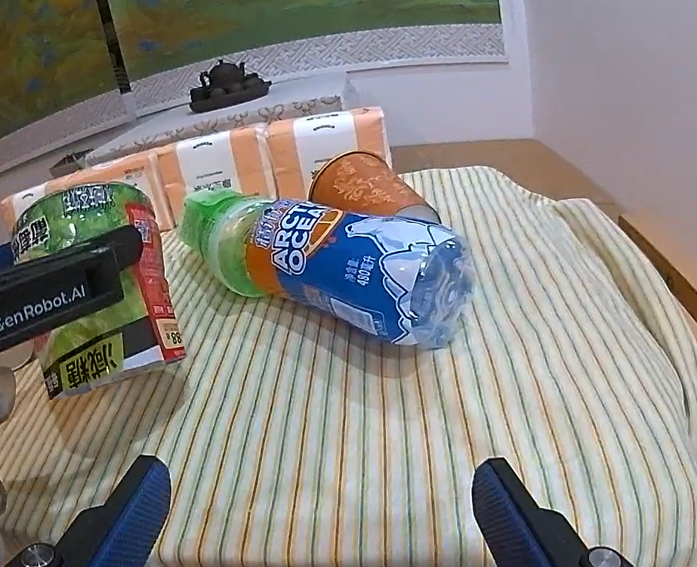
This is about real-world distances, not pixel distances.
The estimated distance from pixel 673,93 to pixel 536,68 is 33.1 in.
Pixel 309,459 sits 7.7 in from the camera.
When pixel 673,93 and pixel 315,415 are compared by camera distance, the farther is pixel 673,93.
